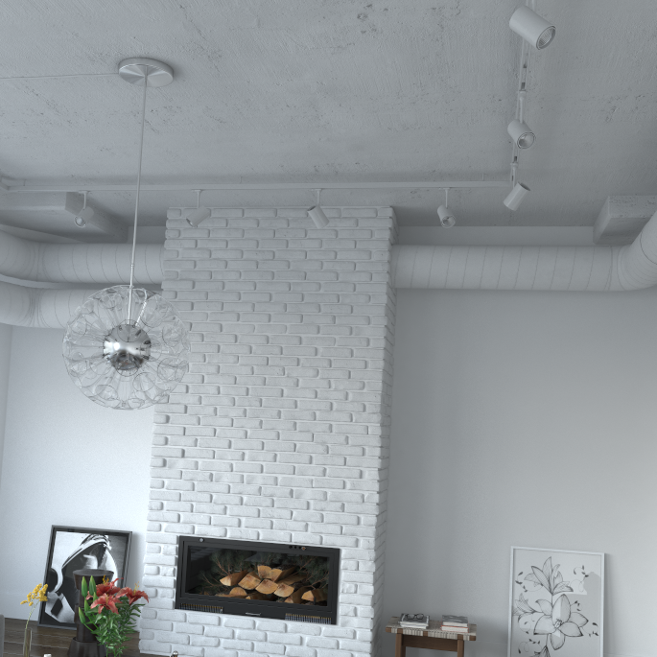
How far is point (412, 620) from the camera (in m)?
5.88
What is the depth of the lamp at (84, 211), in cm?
564.8
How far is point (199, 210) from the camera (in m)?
5.44
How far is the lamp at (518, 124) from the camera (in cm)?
372.4
